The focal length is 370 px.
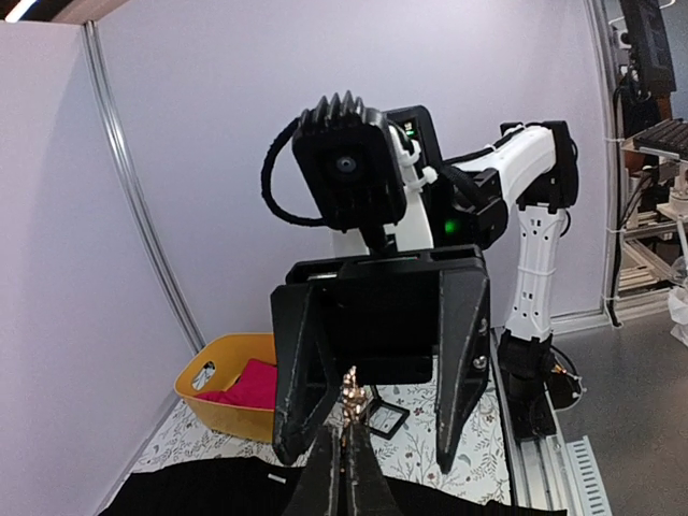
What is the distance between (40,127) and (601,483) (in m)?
1.132

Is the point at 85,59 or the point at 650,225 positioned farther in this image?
the point at 650,225

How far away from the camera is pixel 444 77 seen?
22.69 inches

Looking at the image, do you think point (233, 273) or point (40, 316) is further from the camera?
point (233, 273)

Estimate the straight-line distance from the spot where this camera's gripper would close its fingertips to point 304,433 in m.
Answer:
0.039

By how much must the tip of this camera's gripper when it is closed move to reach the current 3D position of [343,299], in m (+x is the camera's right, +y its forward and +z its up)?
(0.001, 0.075, 0.030)

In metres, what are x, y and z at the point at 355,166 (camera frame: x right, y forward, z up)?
(0.005, 0.132, 0.032)

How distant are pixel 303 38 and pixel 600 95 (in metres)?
0.562

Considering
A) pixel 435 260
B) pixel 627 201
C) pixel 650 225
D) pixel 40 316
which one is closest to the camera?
pixel 435 260

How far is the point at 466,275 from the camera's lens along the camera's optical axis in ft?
0.469

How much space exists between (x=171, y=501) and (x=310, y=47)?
85.4 centimetres

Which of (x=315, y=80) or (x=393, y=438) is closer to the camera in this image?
(x=393, y=438)

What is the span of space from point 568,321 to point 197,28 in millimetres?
999

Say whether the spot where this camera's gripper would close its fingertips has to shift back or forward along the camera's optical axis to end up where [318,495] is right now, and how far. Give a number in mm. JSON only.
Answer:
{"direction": "back", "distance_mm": 33}

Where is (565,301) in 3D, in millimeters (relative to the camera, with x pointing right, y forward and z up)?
(492, 695, -105)

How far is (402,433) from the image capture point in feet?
1.852

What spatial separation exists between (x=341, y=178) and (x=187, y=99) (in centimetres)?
70.0

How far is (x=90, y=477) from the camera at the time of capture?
0.500 meters

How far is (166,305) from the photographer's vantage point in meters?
0.847

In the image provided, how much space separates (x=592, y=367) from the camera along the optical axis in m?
0.552

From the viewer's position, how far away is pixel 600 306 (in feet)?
2.199

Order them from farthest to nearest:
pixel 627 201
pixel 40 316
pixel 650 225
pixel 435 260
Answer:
pixel 650 225
pixel 627 201
pixel 40 316
pixel 435 260

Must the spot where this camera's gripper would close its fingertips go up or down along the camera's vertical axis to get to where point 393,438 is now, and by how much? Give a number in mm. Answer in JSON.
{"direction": "down", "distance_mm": 259}

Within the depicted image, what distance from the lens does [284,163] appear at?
0.693 m

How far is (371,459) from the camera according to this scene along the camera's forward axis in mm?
73

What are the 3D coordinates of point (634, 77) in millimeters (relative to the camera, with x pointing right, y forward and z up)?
(406, 353, 242)

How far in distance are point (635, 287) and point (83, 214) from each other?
4.202 ft
